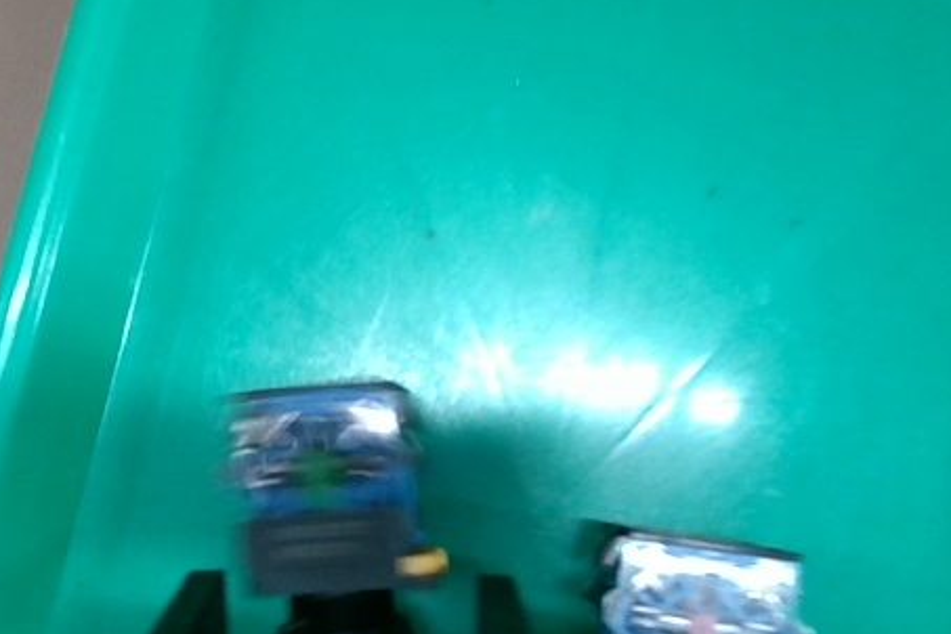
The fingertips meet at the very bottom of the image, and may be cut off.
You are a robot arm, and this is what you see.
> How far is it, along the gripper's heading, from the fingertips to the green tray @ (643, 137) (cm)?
~3.9 centimeters
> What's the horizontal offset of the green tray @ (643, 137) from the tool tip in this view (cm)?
6.7 centimeters to the right
